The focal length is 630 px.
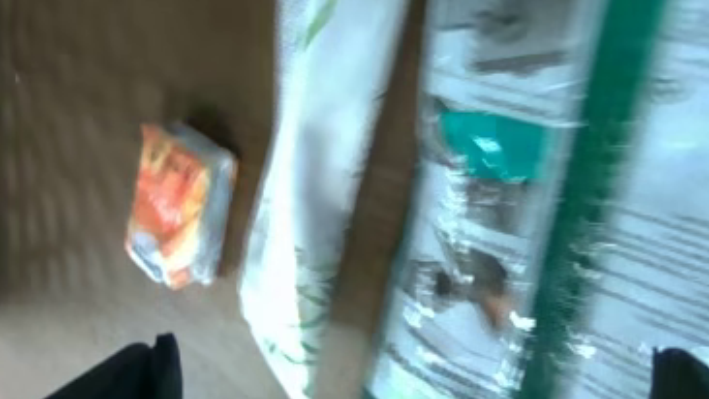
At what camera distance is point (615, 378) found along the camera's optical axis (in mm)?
205

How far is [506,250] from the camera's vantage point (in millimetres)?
212

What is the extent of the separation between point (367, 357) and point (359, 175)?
0.08 meters

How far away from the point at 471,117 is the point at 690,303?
9.0 cm

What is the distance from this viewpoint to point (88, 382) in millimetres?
83

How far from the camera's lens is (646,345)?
0.648ft

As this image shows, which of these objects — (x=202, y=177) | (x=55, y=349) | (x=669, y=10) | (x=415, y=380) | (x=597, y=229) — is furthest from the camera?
(x=55, y=349)

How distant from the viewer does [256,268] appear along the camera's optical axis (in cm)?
26.1

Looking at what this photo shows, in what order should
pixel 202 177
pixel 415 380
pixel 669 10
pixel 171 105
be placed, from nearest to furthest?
pixel 669 10 < pixel 415 380 < pixel 202 177 < pixel 171 105

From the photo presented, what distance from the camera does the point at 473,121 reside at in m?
0.21

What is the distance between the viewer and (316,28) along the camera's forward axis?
21.8 centimetres

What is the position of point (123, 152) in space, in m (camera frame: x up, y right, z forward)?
(0.028, -0.132, 0.369)

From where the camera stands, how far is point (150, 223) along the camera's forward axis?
1.055ft

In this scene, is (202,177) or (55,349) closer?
(202,177)

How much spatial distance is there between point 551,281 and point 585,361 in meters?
0.03

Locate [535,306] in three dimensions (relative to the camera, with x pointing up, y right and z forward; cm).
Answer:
(-3.6, 6.2, 21.3)

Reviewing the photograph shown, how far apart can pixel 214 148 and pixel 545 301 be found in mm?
177

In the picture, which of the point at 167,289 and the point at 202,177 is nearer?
the point at 202,177

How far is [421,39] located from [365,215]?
0.08 metres

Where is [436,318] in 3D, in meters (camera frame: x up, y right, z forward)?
(-0.045, 0.032, 0.241)

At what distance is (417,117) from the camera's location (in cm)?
25.0

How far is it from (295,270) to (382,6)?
0.11 meters
